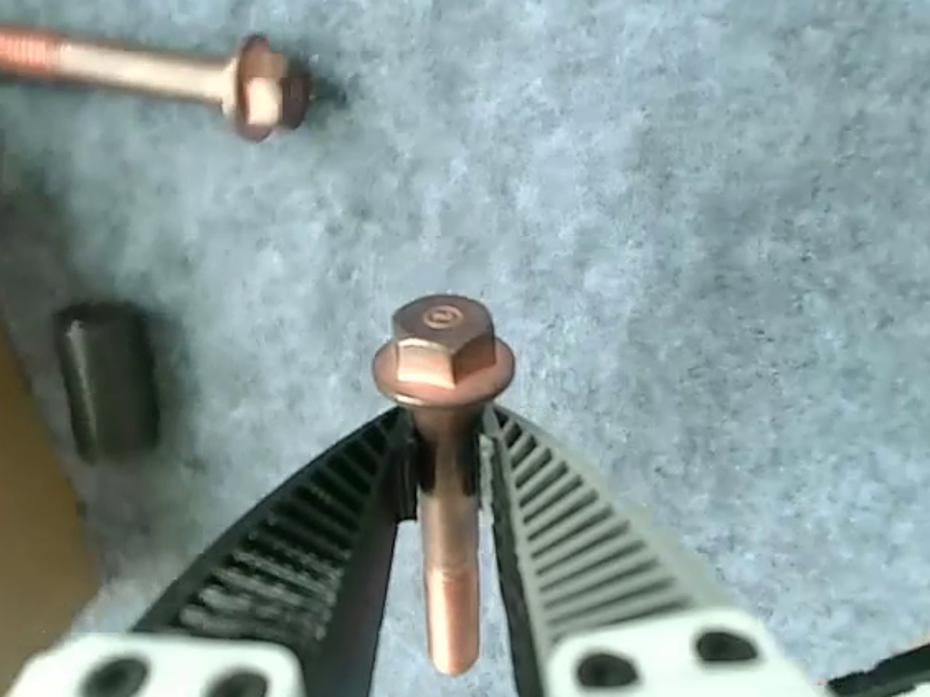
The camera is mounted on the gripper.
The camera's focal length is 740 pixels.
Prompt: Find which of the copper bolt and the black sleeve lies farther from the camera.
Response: The black sleeve.

